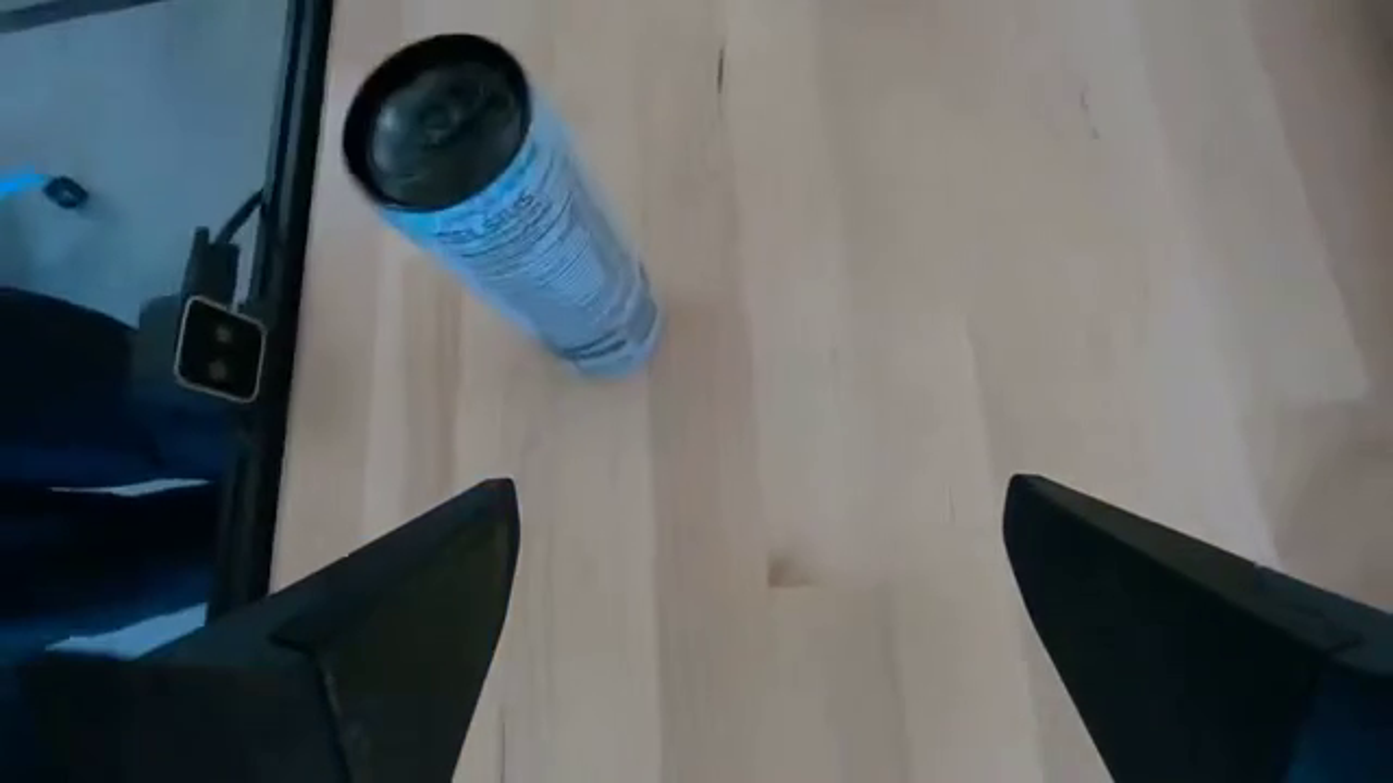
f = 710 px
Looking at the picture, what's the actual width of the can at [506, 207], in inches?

About 1.8 in, judging by the image.

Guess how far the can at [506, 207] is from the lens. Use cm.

Somewhere near 18.5 cm.

